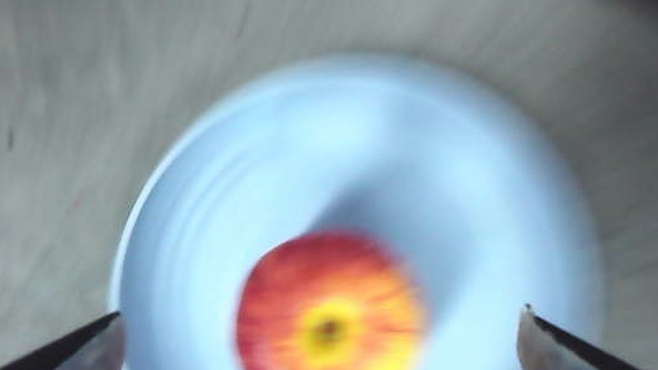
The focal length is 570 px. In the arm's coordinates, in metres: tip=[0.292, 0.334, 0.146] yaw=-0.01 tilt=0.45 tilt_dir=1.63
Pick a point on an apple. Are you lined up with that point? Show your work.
Apple: at (330, 328)
Where the gripper would land: (333, 306)
Error right in the picture ≈ -0.001 m
Error up in the picture ≈ -0.007 m
Picture right, in the arm's axes = (cos(yaw), sin(yaw)) = (cos(-0.01), sin(-0.01)) = (1.000, -0.010)
Picture up, in the arm's axes = (-sin(yaw), cos(yaw)) = (0.010, 1.000)
Move = error right × picture right + error up × picture up = -0.001 × (1.000, -0.010) + (-0.007) × (0.010, 1.000) = (-0.001, -0.007) m
Target = tip + move = (0.292, 0.334) + (-0.001, -0.007) = (0.291, 0.327) m
Distance to move = √((-0.001)² + (-0.007)²) = 0.007 m
Lined up (within 0.02 m)? 0.007 < 0.02, so yes
